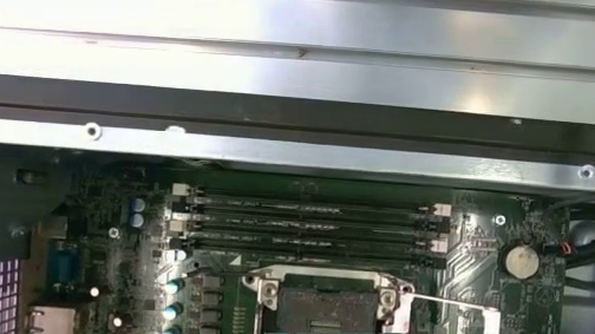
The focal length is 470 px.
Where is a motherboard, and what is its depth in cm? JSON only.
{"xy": [180, 263], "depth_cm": 27.9}
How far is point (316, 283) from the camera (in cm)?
28.0
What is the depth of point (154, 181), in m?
0.279
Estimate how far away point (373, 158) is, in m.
0.130
